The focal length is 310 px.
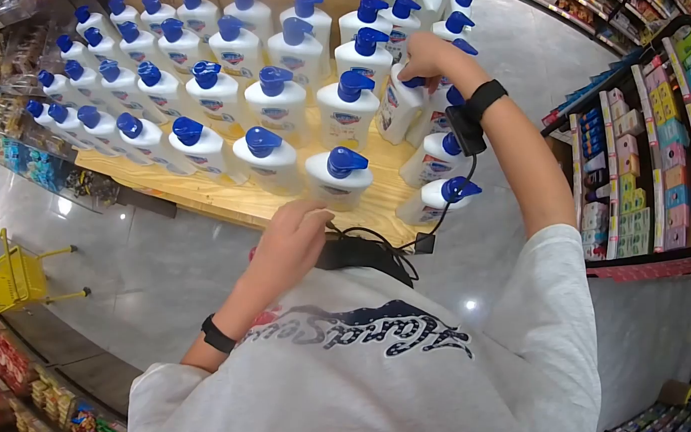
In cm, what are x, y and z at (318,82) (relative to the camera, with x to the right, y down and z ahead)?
(-5.1, -26.9, 58.2)

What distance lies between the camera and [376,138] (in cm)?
65.2

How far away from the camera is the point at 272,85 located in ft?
1.386

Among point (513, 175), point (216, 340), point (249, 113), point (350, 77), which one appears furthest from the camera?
point (249, 113)

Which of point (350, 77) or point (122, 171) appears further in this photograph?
point (122, 171)

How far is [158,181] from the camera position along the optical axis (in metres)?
0.604

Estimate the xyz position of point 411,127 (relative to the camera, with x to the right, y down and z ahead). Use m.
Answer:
(0.146, -0.186, 0.634)

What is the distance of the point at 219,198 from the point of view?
0.620m

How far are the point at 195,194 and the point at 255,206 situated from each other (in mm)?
142

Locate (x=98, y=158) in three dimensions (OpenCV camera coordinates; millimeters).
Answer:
(-645, -134, 609)

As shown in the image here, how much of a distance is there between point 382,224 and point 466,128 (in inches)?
12.42

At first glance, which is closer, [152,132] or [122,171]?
[152,132]

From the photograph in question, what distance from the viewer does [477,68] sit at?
320mm

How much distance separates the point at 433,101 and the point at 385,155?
0.611ft

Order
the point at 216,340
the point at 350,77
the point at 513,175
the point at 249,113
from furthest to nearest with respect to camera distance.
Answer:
1. the point at 249,113
2. the point at 350,77
3. the point at 216,340
4. the point at 513,175

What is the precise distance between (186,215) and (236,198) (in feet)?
3.492

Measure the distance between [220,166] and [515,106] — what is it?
1.549 ft

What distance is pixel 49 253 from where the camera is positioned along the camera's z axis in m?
1.336

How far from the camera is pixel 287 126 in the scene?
53.6 cm

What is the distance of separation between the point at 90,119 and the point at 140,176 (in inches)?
9.05

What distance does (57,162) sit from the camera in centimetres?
76.9

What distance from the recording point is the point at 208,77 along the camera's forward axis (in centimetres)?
42.0

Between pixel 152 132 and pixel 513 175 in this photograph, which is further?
pixel 152 132
